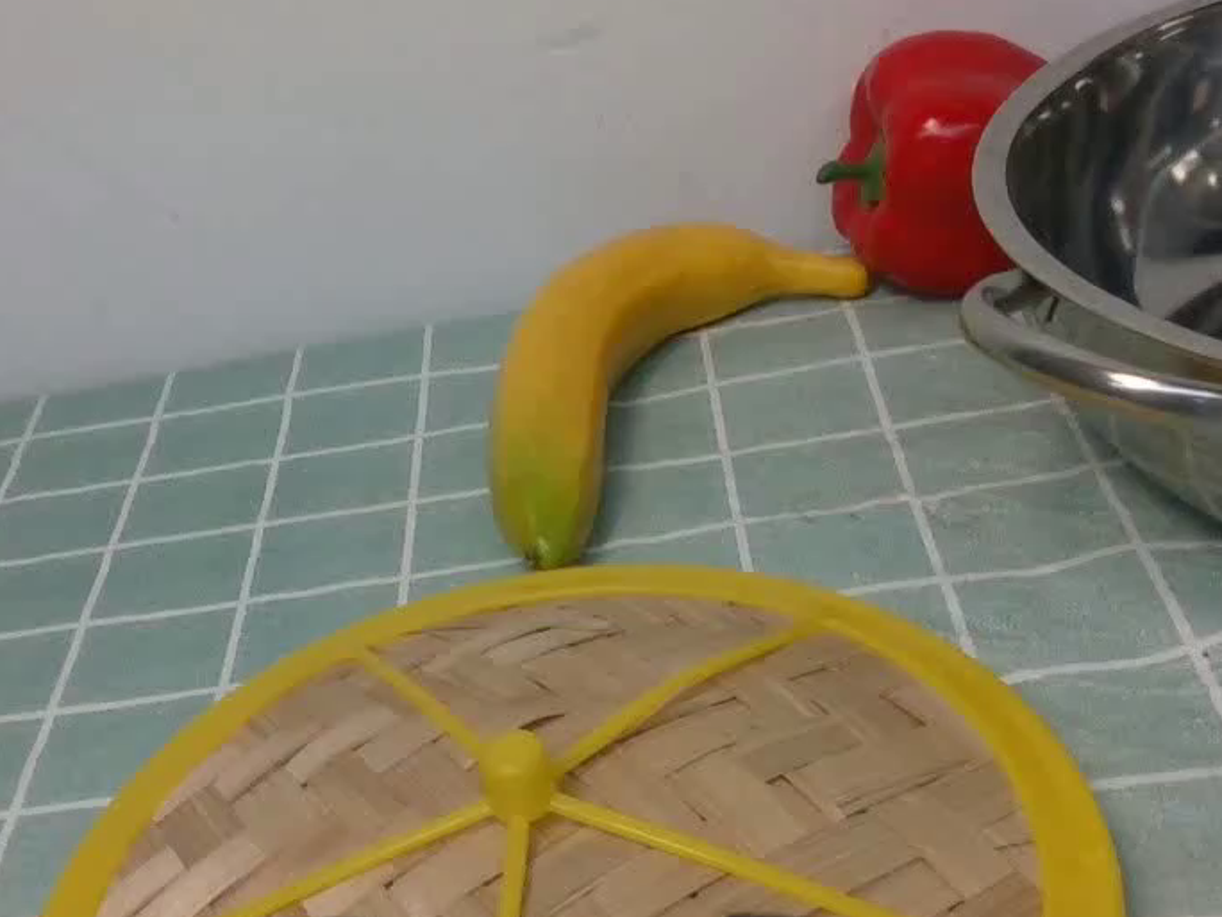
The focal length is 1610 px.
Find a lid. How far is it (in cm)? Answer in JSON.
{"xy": [794, 778], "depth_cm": 31.6}
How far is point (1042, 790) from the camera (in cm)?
31.6
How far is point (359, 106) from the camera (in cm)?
52.5
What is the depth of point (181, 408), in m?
0.55
